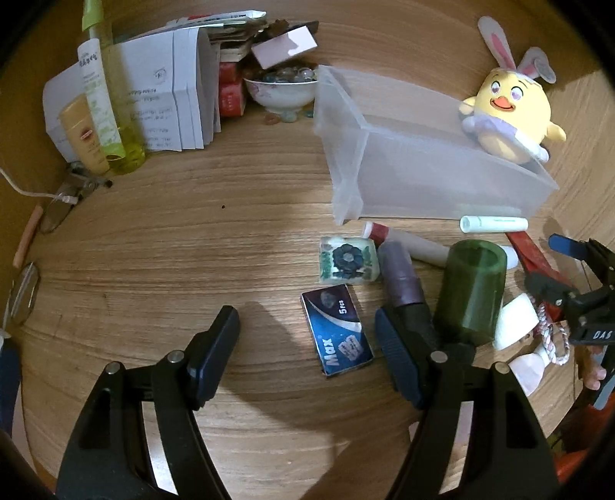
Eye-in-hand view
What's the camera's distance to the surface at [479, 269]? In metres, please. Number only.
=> 0.100
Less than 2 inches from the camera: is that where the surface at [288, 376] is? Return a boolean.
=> False
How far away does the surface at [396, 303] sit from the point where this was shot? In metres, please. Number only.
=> 0.114
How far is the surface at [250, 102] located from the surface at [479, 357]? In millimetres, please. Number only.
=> 385
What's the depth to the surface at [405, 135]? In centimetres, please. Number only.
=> 11.1
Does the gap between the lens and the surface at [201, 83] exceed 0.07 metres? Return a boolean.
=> True
